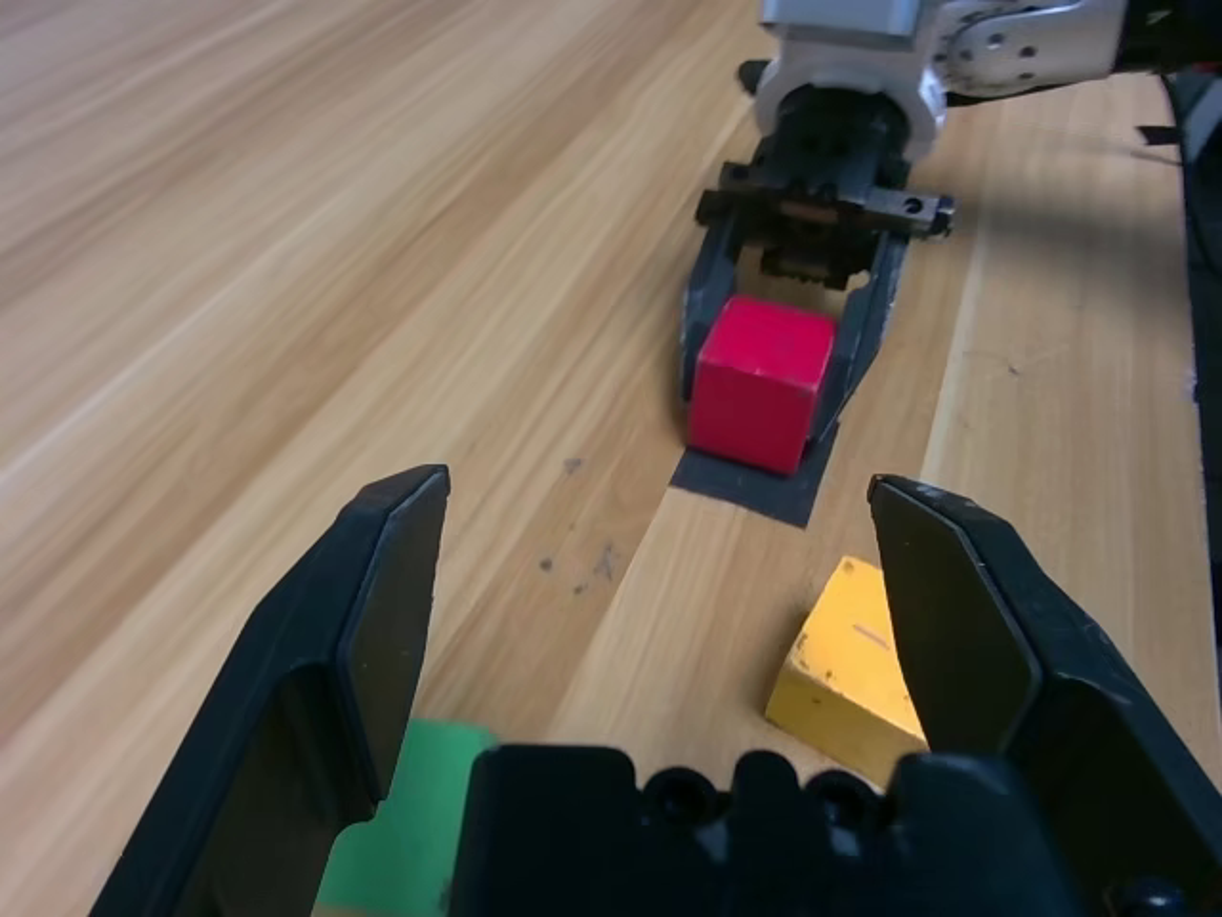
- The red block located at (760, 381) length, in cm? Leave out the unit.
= 5.6
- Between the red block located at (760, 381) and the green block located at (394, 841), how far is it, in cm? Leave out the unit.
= 16.5
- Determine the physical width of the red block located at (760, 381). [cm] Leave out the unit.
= 4.0
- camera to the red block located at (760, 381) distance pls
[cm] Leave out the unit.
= 24.1
